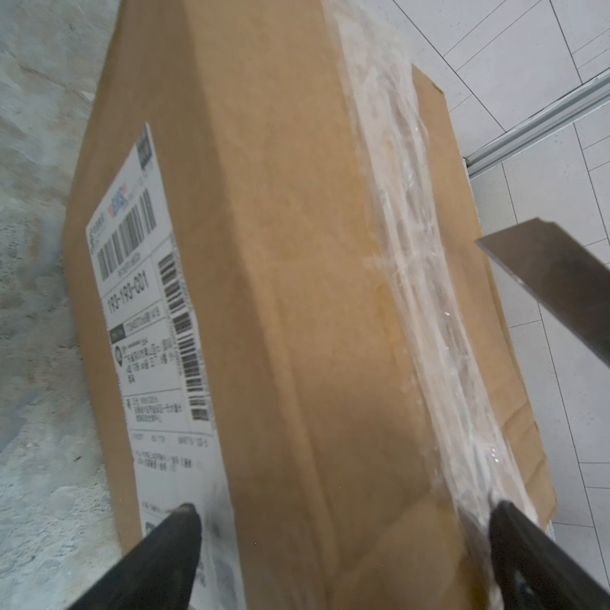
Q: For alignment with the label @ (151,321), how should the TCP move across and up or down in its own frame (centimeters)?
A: left 5.5, up 4.4
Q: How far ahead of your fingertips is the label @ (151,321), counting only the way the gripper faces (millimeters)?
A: 30
